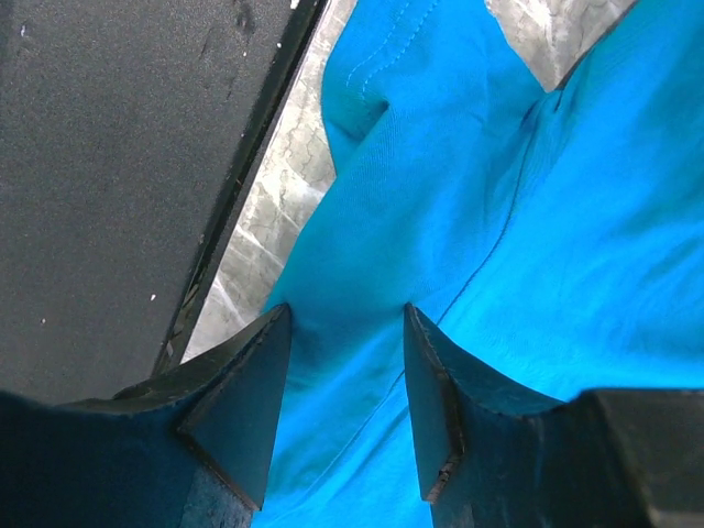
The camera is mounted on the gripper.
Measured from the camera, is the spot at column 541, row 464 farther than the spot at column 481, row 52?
No

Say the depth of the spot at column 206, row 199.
140 millimeters

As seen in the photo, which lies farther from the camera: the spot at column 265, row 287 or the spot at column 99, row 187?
The spot at column 265, row 287

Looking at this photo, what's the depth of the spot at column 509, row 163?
145 millimeters

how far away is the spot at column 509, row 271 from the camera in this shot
168 millimeters

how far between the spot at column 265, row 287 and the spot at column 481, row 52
104 millimeters

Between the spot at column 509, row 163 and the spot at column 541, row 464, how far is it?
120 millimeters

